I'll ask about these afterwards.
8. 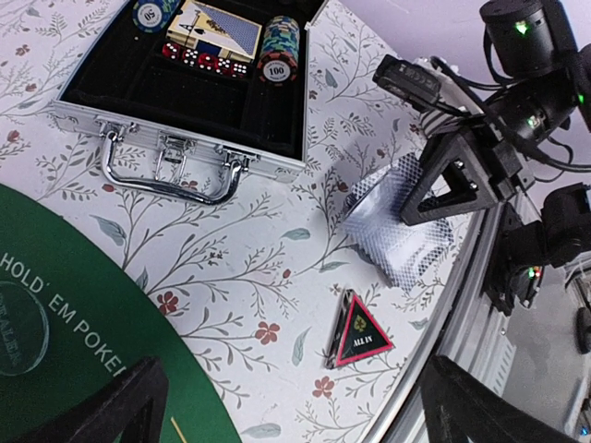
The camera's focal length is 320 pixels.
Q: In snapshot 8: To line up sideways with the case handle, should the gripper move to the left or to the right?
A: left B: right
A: A
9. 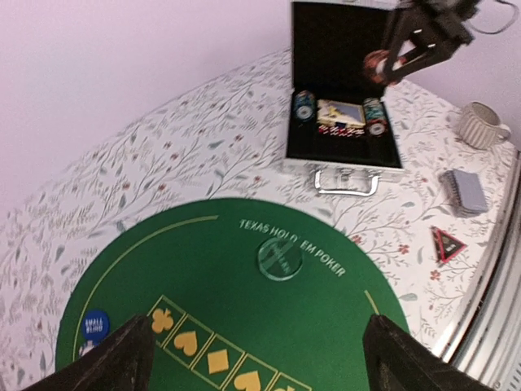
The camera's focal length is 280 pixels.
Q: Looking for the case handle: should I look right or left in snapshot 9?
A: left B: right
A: B
